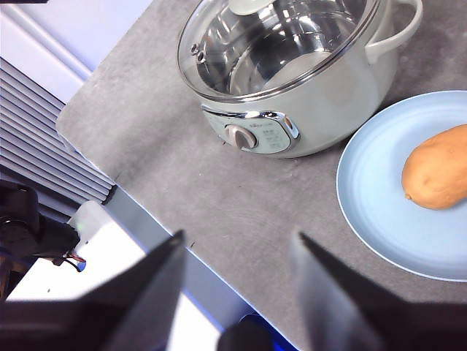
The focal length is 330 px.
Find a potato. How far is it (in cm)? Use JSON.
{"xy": [435, 168], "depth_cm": 29.2}
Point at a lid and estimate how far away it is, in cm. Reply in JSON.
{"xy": [236, 58], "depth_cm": 45.9}
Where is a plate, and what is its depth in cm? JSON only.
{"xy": [422, 240], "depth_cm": 31.7}
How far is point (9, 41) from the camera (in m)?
1.163
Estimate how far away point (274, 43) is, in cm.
46.8
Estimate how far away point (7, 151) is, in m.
1.327
